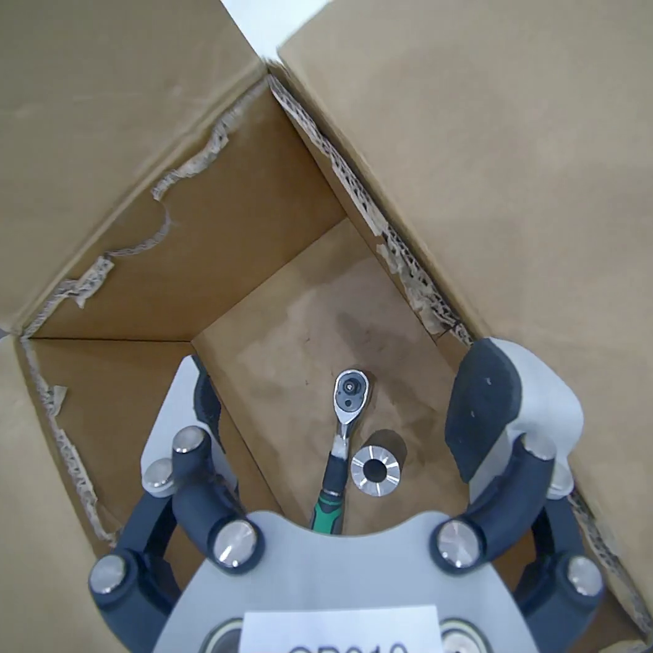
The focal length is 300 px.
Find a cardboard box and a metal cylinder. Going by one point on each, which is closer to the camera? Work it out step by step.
Cardboard box: at (550, 177), depth ≈ 9.5 cm
Metal cylinder: at (376, 465), depth ≈ 25.3 cm
Comparison: 9.5 < 25.3
Closer: cardboard box
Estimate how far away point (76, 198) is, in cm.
14.9
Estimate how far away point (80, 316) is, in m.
0.204
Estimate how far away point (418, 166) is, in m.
0.110
